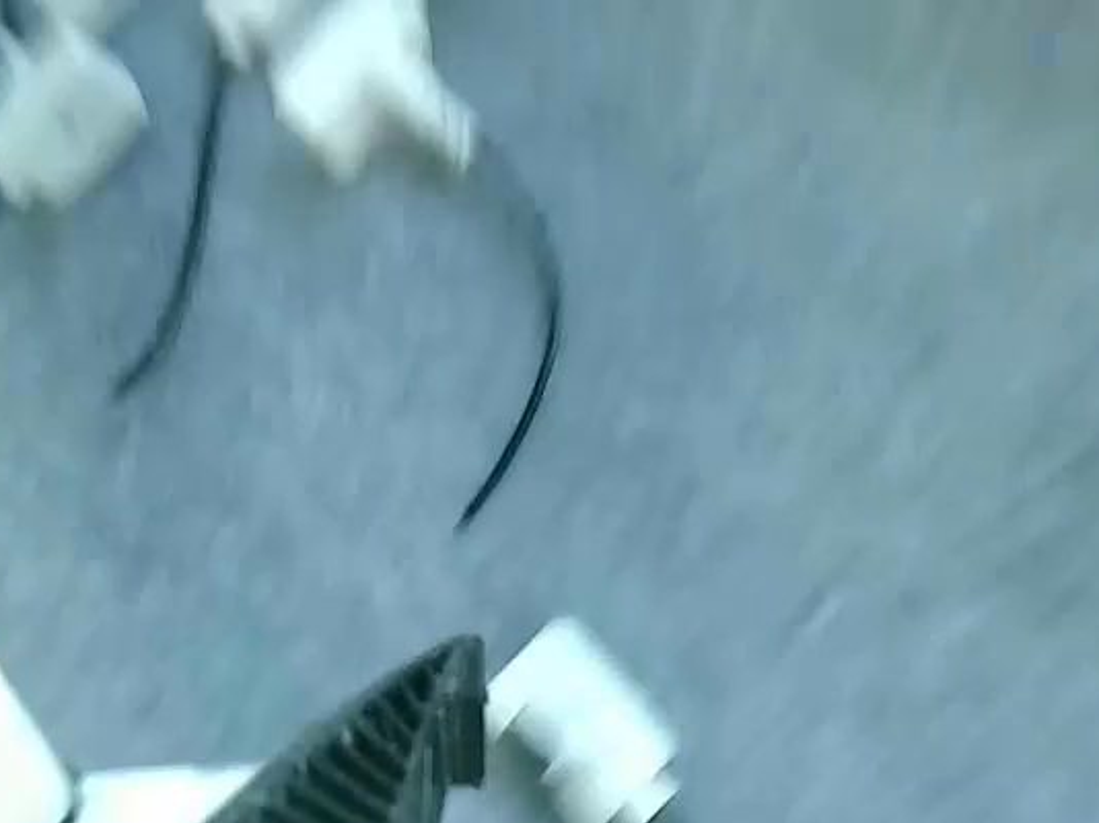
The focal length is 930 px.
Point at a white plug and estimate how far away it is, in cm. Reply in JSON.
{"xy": [577, 729], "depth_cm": 24.7}
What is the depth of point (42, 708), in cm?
30.1
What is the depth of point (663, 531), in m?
0.257
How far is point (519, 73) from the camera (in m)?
0.275
